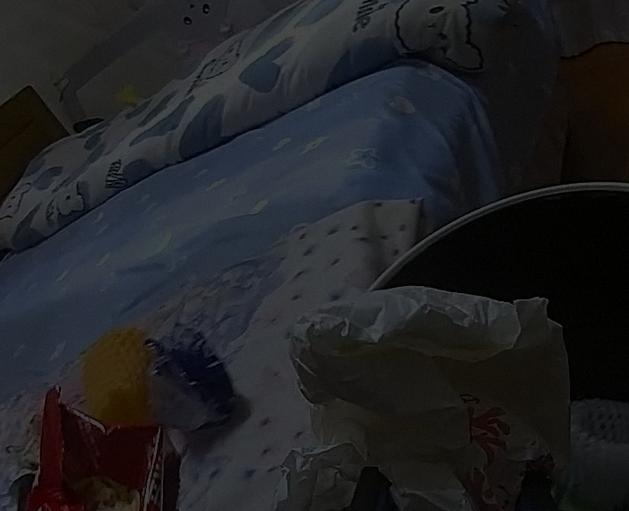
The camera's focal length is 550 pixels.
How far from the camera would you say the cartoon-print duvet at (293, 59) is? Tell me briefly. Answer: I'd say 99.8 centimetres.
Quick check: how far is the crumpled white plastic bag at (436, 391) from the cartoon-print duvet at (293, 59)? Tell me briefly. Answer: ~98.1 centimetres
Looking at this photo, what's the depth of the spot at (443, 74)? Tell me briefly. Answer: It's 82.2 centimetres away.
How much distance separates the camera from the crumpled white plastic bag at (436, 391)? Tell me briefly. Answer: Close to 10.2 centimetres.
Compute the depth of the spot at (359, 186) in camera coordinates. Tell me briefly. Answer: About 59.4 centimetres from the camera.
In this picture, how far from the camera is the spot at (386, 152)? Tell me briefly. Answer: That's 64.9 centimetres.
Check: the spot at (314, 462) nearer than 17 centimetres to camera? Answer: yep
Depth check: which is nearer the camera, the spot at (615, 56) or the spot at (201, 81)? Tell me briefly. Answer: That would be the spot at (201, 81).
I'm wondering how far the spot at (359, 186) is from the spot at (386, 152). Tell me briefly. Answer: ~8.1 centimetres
